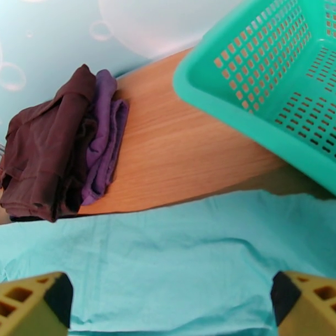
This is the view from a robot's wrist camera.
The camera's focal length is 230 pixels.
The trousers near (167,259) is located 14 centimetres from the end effector's fingertips.
